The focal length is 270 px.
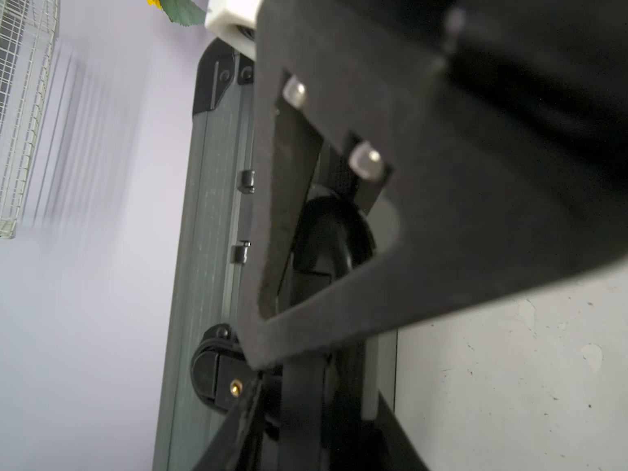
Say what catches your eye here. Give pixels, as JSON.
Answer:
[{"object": "handle", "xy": [329, 238]}]

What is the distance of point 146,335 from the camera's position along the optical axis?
559 millimetres

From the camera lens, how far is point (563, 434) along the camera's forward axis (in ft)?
0.65

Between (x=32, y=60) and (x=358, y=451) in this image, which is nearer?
(x=358, y=451)

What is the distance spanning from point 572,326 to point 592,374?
31 mm

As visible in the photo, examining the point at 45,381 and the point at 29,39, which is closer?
the point at 29,39

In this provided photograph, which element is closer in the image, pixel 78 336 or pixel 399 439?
pixel 399 439

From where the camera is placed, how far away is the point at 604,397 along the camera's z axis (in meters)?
0.19

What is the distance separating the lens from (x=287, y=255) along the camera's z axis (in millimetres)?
74

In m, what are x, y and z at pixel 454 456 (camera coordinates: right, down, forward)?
(0.127, 0.186, 0.245)

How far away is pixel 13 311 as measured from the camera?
1.422 feet

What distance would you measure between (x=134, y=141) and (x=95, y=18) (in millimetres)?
180

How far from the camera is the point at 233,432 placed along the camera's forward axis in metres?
0.07

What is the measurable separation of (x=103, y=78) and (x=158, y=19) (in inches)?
5.77

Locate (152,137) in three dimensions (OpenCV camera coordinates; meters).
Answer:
(-0.304, -0.172, 0.518)

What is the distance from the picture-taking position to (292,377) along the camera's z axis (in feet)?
0.23

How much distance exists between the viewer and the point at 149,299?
55.4 cm
